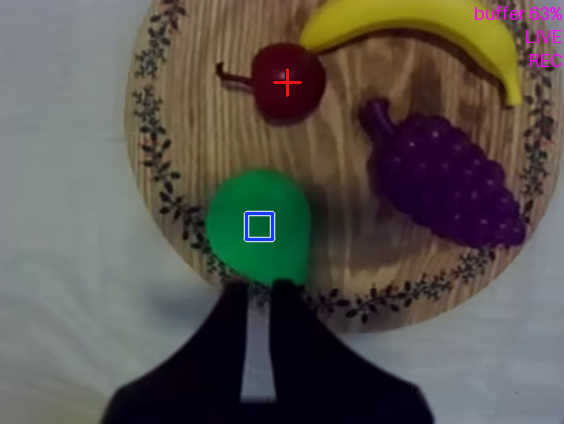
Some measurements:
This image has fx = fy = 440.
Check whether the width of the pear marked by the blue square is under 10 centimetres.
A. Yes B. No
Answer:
A.
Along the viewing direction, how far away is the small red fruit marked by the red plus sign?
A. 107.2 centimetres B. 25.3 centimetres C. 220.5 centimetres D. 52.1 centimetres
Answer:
B.
